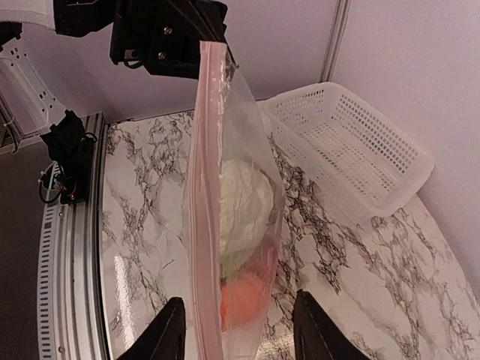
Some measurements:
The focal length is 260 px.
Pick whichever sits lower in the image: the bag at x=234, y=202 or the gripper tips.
The gripper tips are lower in the image.
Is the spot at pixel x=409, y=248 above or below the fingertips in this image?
In the image, the spot at pixel x=409, y=248 is above the fingertips.
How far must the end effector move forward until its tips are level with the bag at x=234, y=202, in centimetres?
Looks like 14.9 cm.
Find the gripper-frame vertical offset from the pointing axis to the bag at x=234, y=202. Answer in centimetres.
Go 4.1 cm down.
